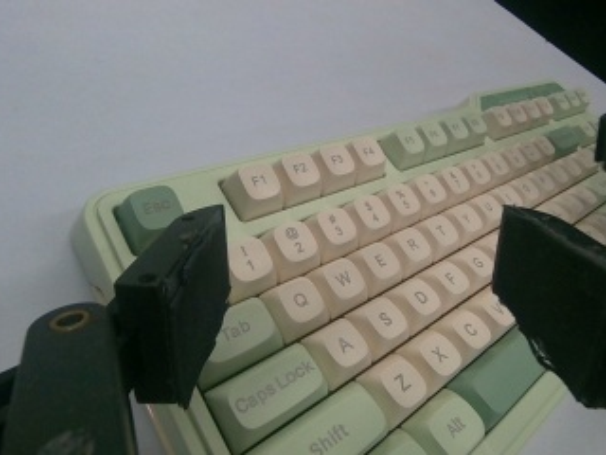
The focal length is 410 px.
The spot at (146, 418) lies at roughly 107 mm from the camera.
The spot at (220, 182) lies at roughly 157 mm from the camera.
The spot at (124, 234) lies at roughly 133 mm from the camera.
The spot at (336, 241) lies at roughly 148 mm from the camera.
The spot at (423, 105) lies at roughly 304 mm from the camera.
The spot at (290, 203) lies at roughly 158 mm from the camera.
